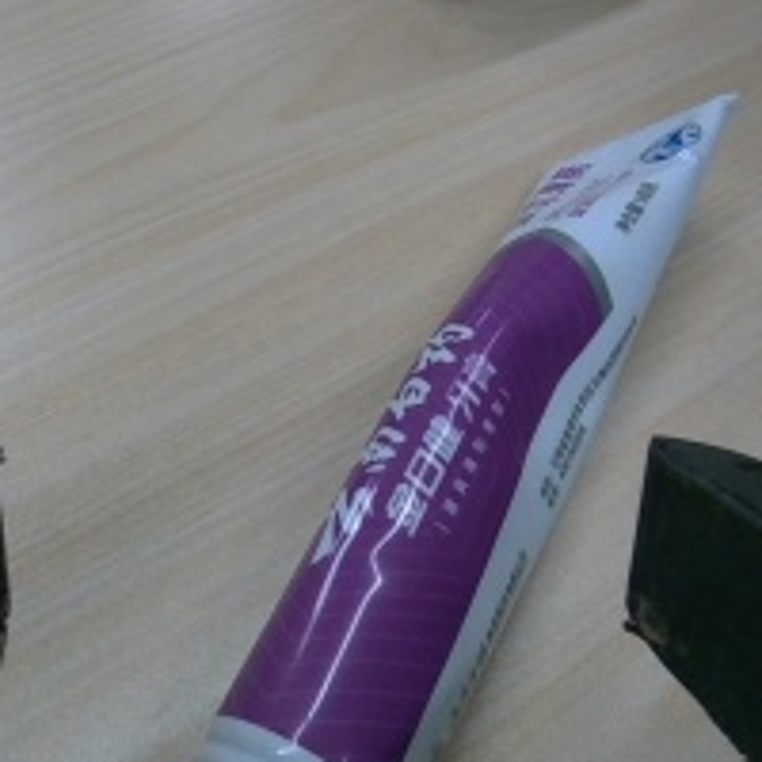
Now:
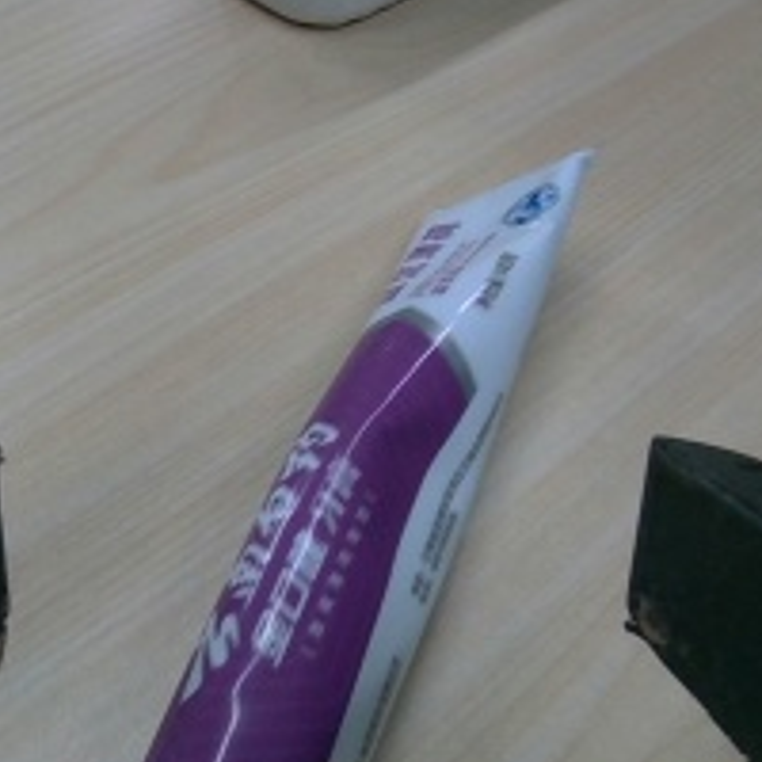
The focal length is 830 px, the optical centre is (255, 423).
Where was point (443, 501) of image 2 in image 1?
[573, 414]
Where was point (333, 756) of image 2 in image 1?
[460, 632]
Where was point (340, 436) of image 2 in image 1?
[477, 335]
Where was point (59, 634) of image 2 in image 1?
[172, 519]
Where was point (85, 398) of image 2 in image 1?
[205, 308]
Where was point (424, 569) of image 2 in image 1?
[553, 474]
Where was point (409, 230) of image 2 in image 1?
[532, 178]
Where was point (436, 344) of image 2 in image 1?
[574, 259]
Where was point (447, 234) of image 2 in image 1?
[578, 174]
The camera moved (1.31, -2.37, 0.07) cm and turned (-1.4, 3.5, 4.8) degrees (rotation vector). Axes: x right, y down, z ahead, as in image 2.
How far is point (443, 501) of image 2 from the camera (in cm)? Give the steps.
Same point in image 1: (573, 414)
Lens distortion: small
Corrected for the turn = (573, 414) rotated by (1.4, -3.5, -4.8) degrees = (514, 370)
Shift in y = 370 - 501 = -131 px
Pixels from centre = 370 - 423 = -53 px
Depth = (focal length * move down - pixels from centre * move ahead) / shift = (830 * (-2.37) - (-53) * 0.07) / (-131) = (-1967.1 - (-3.71)) / (-131) = -1963.39 / (-131) = 15.0 cm
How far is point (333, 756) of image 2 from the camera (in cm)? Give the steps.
Same point in image 1: (460, 632)
Lens distortion: small
Corrected for the turn = (460, 632) rotated by (1.4, -3.5, -4.8) degrees = (422, 592)
Shift in y = 592 - 756 = -164 px
Pixels from centre = 592 - 423 = 169 px
Depth = (focal length * move down - pixels from centre * move ahead) / shift = (830 * (-2.37) - 169 * 0.07) / (-164) = (-1967.1 - 11.83) / (-164) = -1978.93 / (-164) = 12.1 cm
